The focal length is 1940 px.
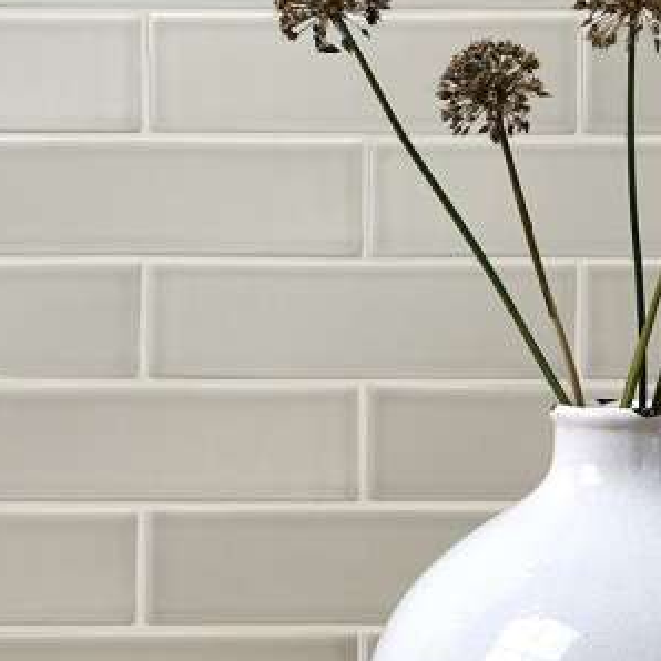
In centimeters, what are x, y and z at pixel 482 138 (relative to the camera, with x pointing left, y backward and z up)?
(-10, -125, 12)

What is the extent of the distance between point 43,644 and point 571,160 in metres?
0.47

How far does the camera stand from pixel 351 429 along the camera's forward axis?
126cm

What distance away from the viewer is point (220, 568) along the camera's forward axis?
1.26 m

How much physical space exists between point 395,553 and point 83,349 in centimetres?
24

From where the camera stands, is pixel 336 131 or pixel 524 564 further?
pixel 336 131

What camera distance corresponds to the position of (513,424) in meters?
1.26

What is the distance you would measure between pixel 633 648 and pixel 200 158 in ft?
1.53

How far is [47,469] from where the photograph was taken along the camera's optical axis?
1258 mm

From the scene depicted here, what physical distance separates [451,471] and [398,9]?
11.9 inches

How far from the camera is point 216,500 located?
126 cm

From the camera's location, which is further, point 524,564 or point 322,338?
point 322,338

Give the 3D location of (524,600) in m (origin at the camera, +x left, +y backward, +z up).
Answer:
(-0.10, -0.98, -0.14)

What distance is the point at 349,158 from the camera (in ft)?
4.13

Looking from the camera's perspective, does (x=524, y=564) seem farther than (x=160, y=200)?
No

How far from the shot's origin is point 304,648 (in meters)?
1.26

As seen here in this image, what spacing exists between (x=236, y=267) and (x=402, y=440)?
0.16 meters

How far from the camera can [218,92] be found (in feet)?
4.13

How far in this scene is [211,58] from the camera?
1260 mm

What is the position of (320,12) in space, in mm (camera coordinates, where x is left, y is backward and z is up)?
(5, -1026, 168)

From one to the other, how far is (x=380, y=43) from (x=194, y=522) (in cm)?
33
